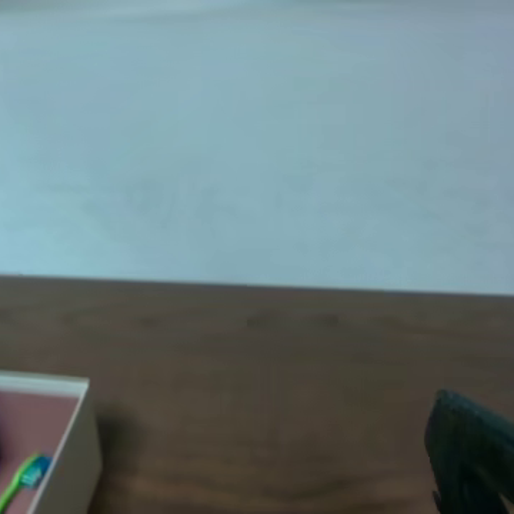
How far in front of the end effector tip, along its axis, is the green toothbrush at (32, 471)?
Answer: That'd be 19.6 cm.
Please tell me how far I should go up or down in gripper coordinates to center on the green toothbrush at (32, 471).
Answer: The gripper should go 24.6 cm down.
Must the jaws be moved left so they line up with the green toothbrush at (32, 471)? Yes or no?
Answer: Yes
